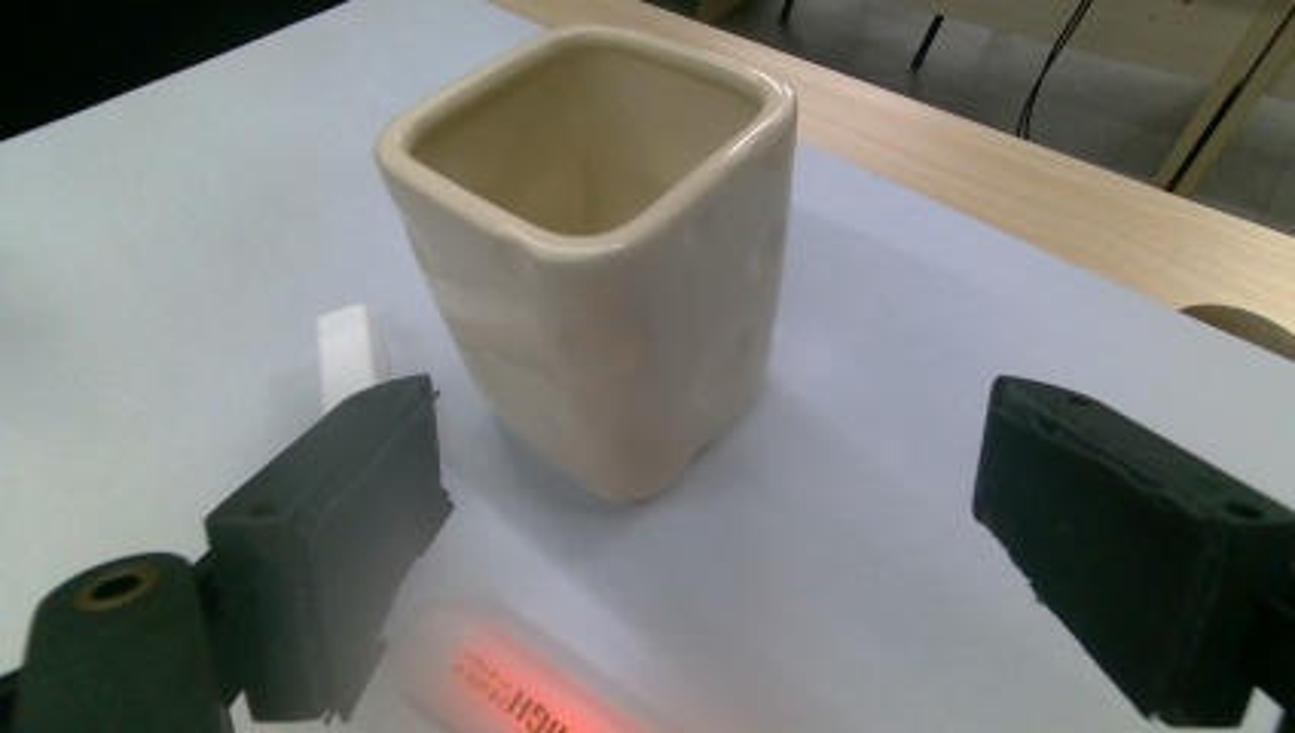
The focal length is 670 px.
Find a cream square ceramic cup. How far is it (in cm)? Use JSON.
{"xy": [603, 251], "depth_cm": 12.5}
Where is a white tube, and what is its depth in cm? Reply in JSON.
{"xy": [349, 349], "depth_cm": 23.2}
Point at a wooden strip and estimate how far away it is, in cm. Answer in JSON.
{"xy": [1052, 184], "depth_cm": 32.7}
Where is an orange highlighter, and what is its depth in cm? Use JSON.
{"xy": [526, 688], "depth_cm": 16.5}
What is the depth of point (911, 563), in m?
0.19
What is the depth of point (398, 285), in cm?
28.1
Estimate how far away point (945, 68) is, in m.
1.62
